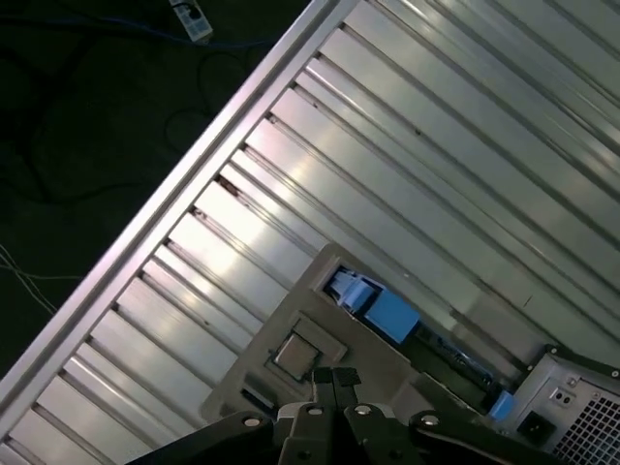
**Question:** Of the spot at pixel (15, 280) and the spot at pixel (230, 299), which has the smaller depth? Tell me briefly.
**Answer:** The spot at pixel (230, 299) is the nearer one.

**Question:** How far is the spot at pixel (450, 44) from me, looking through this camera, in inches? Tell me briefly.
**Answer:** Estimated at 15.5 inches.

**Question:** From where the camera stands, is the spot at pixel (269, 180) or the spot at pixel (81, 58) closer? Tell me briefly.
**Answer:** The spot at pixel (269, 180) sits closer.

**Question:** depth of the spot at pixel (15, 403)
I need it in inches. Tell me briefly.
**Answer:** It's about 14.3 inches away.

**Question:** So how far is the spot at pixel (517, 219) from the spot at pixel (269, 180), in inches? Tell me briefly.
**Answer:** My estimate is 10.0 inches.

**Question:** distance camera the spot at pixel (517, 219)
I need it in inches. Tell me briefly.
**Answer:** About 15.3 inches from the camera.

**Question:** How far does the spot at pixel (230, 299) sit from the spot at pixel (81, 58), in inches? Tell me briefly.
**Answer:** About 47.5 inches, straight-line.

